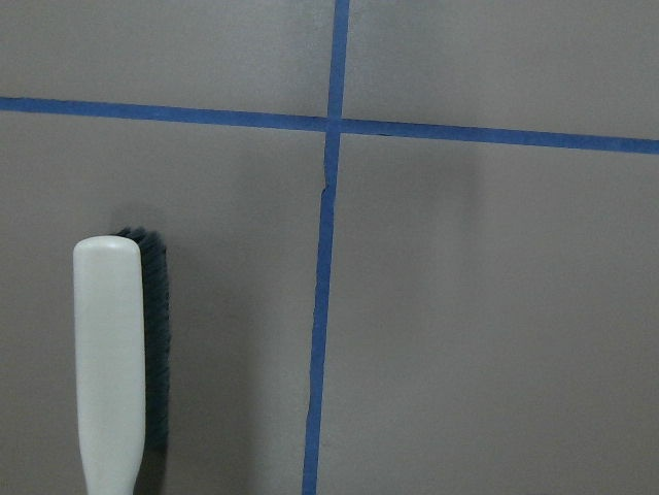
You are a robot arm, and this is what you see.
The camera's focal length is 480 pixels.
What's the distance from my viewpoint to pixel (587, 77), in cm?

Around 33 cm

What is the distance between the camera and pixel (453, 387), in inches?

Around 13 in

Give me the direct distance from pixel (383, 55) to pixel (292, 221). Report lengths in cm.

Around 13 cm

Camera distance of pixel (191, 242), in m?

Around 0.33 m

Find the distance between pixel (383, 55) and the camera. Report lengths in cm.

Around 32 cm

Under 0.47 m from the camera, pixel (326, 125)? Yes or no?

Yes

